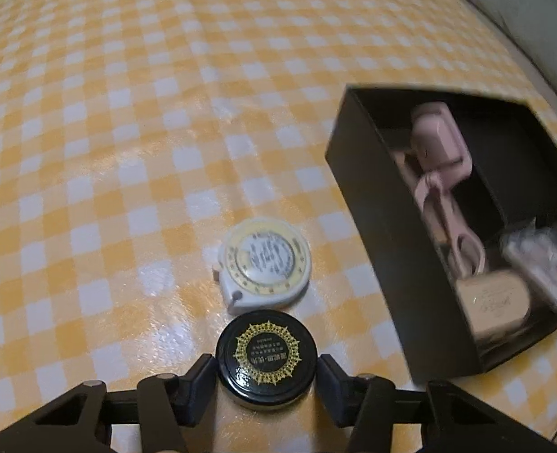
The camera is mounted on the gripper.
Can you measure the round white tape measure @ (263, 267) to the gold emblem @ (266, 356) in m? about 0.049 m
Can you tell if the pink eyelash curler @ (440, 181) is more than 0.1 m away from the camera? Reply YES or NO. YES
The yellow-and-white checked tablecloth @ (96, 144) to the beige case @ (493, 301), how far in m? about 0.274 m
